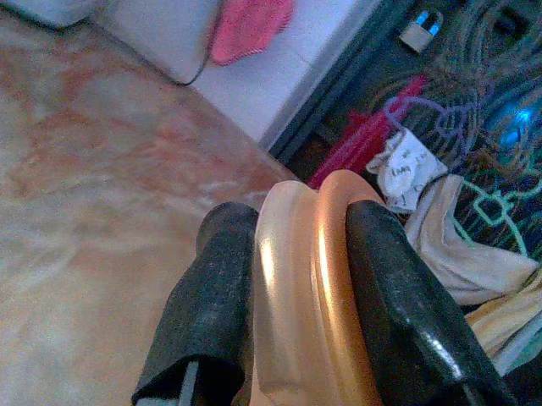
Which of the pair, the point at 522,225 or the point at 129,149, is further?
the point at 522,225

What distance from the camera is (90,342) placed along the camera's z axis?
0.18m

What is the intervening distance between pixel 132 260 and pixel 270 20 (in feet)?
1.66

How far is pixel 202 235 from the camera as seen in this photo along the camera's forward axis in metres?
0.09

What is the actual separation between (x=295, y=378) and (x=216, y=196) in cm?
33.5

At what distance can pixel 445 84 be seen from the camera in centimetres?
58.7

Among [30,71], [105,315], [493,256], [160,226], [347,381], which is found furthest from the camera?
[493,256]

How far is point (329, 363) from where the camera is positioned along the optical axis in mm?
63

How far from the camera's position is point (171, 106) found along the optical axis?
20.01 inches

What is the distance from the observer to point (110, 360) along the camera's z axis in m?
0.18

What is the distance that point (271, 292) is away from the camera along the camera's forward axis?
71 millimetres

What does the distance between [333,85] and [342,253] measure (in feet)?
2.14

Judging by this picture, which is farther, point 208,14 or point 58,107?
point 208,14

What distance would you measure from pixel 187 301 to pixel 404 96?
1.972 ft

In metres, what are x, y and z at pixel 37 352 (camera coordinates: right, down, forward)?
(-0.115, 0.074, 0.167)

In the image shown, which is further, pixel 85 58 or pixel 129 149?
pixel 85 58

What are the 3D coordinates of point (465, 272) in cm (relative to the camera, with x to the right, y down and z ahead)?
(29.2, 10.7, 51.0)

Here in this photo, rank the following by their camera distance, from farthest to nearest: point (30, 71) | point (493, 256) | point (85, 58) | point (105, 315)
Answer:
point (493, 256) → point (85, 58) → point (30, 71) → point (105, 315)

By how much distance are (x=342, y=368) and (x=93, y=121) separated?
364 mm

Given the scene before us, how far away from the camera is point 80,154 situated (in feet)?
0.98

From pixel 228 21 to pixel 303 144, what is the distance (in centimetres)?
27.2

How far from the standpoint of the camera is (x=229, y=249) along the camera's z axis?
0.245 ft

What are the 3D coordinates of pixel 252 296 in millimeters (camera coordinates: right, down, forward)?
(-4, 19, 69)
